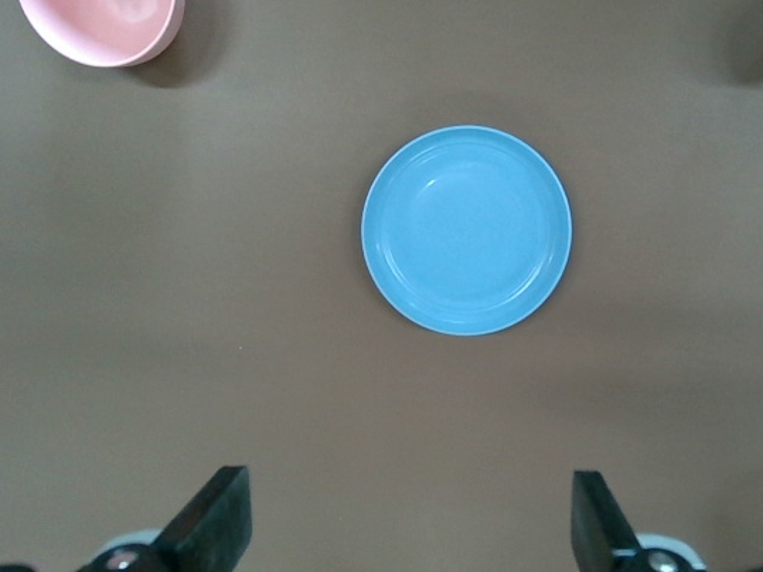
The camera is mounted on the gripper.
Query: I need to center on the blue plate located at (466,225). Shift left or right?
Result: Right.
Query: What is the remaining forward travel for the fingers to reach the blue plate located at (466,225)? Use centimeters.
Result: Roughly 38.1cm.
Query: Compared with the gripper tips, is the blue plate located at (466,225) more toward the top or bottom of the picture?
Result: Top.
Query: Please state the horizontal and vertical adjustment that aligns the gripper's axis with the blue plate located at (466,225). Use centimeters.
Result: 2.8cm to the right and 7.3cm up.
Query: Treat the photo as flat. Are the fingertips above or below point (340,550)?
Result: Above.
